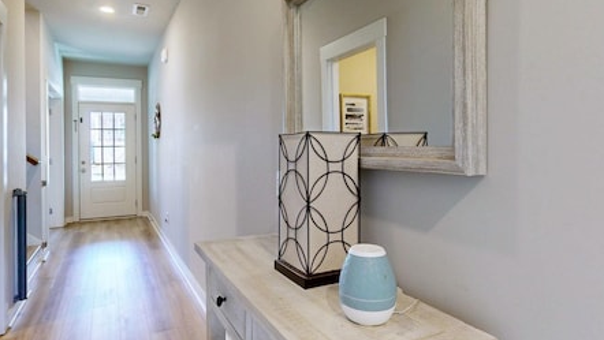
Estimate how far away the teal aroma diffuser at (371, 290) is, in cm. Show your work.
Opposite edges: (368, 243), (368, 326)
Actual size ≈ 16.1 cm
Apparent size = 326 − 243 = 83 px
Focal length ≈ 380 px
Depth = focal length × actual size ÷ apparent size = 380 × 16.1 ÷ 83 = 73.7 cm
